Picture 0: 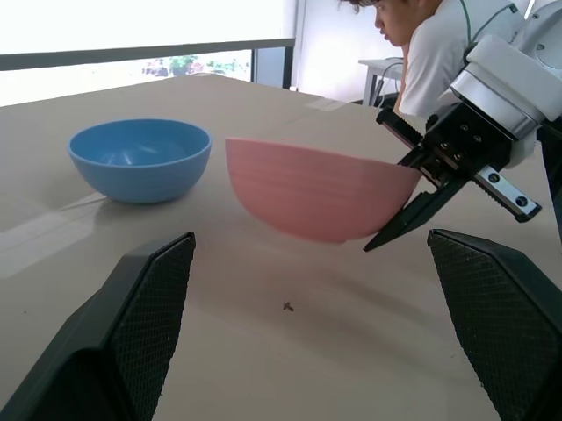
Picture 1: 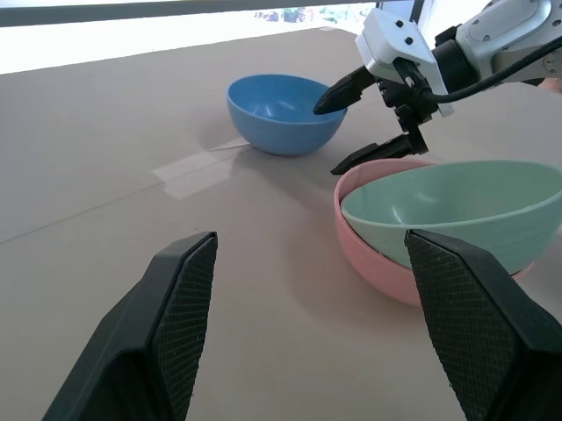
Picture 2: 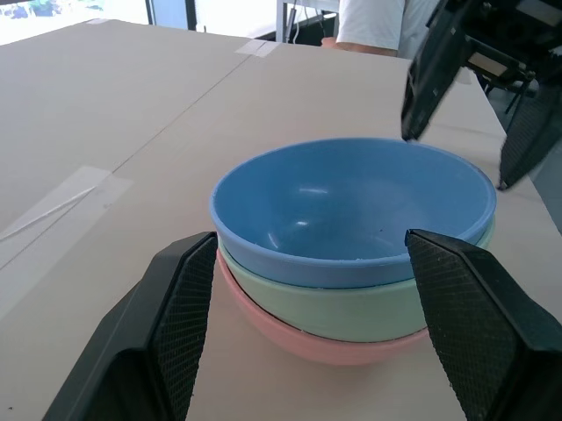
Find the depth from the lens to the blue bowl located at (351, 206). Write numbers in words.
nine inches
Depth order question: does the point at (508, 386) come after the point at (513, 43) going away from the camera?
no
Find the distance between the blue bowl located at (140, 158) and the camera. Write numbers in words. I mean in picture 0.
sixteen inches
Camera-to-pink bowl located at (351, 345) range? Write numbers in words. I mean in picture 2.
six inches
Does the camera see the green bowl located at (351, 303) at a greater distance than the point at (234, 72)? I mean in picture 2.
no
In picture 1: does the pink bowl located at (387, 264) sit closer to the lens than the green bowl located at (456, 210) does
yes
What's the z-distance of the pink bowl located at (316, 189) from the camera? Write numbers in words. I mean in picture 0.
eight inches
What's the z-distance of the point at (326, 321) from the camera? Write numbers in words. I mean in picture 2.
five inches
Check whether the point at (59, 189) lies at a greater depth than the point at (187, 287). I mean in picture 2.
yes
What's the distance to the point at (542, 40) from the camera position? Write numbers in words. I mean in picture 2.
six inches
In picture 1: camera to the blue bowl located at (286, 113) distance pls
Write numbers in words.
seventeen inches
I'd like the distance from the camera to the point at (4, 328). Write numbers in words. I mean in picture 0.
eight inches
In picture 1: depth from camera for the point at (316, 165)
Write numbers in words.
fifteen inches
